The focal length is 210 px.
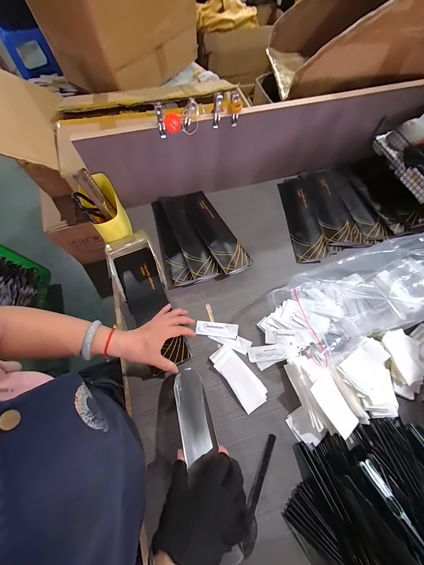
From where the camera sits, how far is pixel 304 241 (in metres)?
0.556

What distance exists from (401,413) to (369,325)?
0.168 meters

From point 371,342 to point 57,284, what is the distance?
56.71 inches

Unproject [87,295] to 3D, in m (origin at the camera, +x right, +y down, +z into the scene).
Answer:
(-0.708, 0.072, 1.211)

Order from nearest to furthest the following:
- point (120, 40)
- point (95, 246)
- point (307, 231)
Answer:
1. point (307, 231)
2. point (120, 40)
3. point (95, 246)

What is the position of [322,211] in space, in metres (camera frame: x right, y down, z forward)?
(0.312, -0.203, 0.603)

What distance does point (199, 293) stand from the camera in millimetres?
513

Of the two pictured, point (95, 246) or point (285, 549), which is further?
point (95, 246)

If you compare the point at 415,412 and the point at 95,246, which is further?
the point at 95,246

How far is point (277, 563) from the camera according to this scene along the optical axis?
0.331 metres

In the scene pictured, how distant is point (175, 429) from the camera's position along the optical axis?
0.388 metres

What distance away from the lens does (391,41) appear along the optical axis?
0.494 m

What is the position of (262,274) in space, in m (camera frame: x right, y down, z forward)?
(0.126, -0.019, 0.534)

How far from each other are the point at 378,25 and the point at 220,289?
2.222 ft

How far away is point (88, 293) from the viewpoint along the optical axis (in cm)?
121.3

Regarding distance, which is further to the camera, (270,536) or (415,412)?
(415,412)

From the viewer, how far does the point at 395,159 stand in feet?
1.907

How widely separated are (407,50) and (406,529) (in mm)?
938

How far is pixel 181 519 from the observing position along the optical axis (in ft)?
0.860

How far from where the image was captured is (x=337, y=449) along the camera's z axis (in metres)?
0.375

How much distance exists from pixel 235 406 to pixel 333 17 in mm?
1173

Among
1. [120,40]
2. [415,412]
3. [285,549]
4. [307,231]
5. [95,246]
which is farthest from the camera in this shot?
[95,246]

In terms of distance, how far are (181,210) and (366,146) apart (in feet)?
1.949
